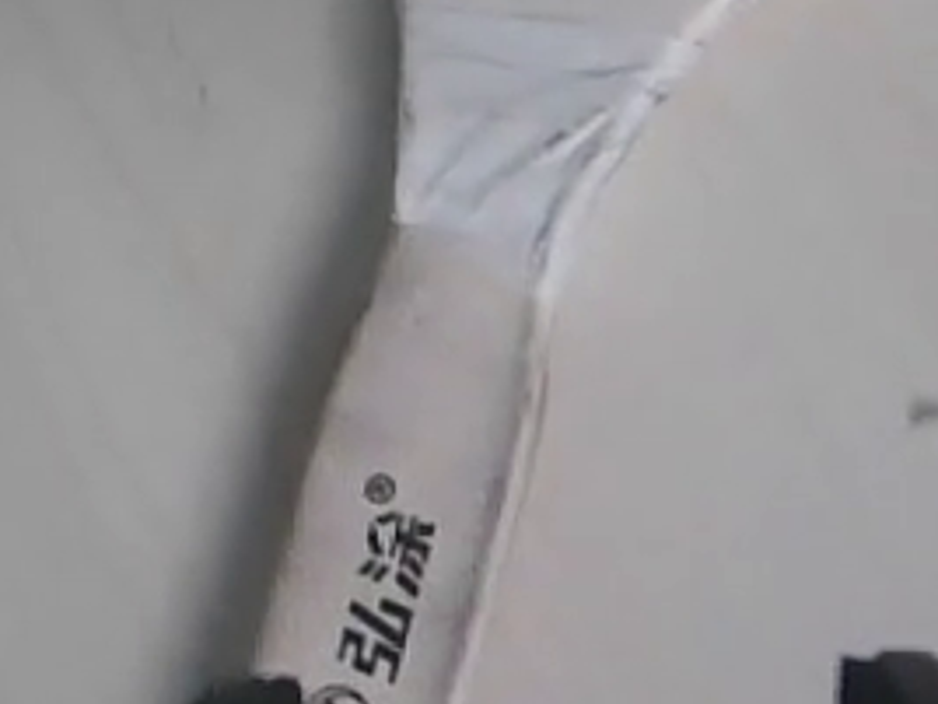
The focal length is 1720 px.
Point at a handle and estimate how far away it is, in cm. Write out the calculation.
Position in the image: (404, 488)
Edge pixels: (263, 642), (453, 689)
Size in the image = √((453 − 263)² + (689 − 642)²) = 196 px
Real size ≈ 2.2 cm
Depth = focal length × real size / size in the image = 1720 × 2.2 / 196 = 19.3 cm
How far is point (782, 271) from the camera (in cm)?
20.4
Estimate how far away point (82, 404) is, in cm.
21.0
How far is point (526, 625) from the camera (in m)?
0.203
